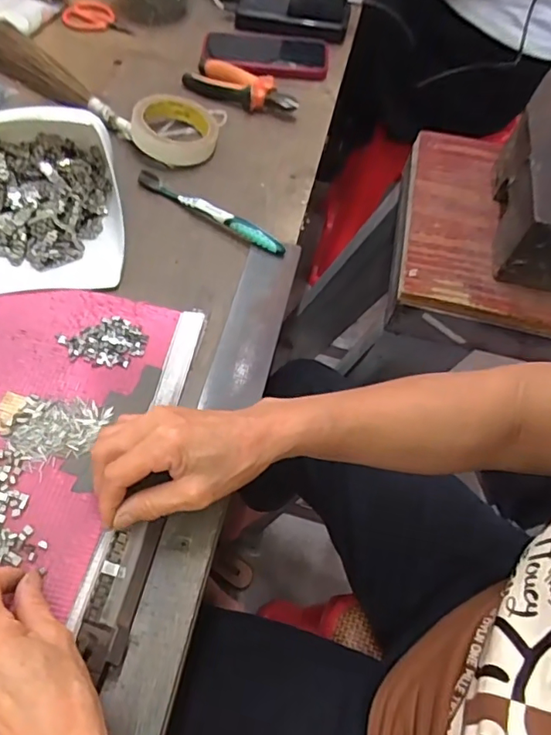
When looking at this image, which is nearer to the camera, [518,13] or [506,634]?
[506,634]

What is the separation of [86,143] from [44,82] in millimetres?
187

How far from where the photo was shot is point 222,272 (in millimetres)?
533

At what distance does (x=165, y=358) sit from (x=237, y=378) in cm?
6.4

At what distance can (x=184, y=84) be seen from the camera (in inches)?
27.89

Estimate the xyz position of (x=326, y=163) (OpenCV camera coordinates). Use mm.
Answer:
(122, -566, 1607)

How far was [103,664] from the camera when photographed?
305 mm

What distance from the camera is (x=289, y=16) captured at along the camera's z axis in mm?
801

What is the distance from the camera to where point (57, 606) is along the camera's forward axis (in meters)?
0.327

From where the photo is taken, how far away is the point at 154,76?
0.736 m

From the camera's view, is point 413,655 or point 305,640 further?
point 305,640

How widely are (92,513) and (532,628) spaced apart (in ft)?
0.922

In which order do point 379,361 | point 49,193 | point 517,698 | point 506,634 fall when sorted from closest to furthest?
point 517,698, point 506,634, point 49,193, point 379,361

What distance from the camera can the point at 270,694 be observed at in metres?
0.507

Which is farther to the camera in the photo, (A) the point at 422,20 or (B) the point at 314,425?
(A) the point at 422,20

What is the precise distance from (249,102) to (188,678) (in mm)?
654

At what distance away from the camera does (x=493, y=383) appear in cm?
42.4

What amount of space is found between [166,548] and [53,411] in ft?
0.460

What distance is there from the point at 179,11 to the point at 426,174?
0.440 meters

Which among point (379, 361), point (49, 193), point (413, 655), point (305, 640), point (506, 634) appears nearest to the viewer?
point (506, 634)

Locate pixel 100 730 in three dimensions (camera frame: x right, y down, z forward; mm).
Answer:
(-91, 189, 254)

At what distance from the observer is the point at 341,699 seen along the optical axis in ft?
1.686

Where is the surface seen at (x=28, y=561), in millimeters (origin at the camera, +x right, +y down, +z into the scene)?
(-172, 134, 338)
